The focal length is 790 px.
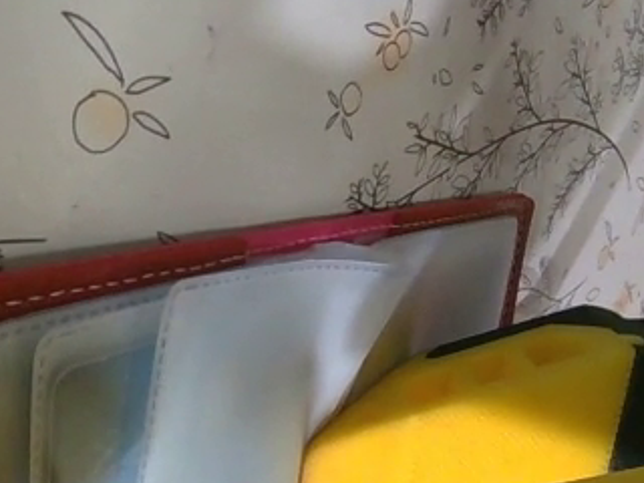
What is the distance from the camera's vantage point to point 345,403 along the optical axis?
0.152m

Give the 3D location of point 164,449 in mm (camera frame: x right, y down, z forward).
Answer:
(-23, 31, 112)

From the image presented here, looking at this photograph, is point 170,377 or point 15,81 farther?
point 170,377

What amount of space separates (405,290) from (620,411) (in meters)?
0.044

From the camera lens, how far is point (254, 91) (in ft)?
0.381

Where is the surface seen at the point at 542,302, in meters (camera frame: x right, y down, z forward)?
(0.062, 0.018, 0.234)

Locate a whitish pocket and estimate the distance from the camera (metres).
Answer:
(242, 373), 0.122 metres

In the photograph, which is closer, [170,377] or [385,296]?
[170,377]

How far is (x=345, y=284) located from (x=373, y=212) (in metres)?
0.018

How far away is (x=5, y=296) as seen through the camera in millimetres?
87

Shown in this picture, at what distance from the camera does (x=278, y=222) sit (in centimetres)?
12.8

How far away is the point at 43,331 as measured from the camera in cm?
9.1

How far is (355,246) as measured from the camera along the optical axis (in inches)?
5.56

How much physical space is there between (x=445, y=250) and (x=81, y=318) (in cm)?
9.2

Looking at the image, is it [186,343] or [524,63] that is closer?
[186,343]

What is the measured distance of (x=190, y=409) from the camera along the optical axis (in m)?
0.114

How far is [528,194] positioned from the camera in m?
0.205

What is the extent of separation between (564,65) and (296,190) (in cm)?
10.2
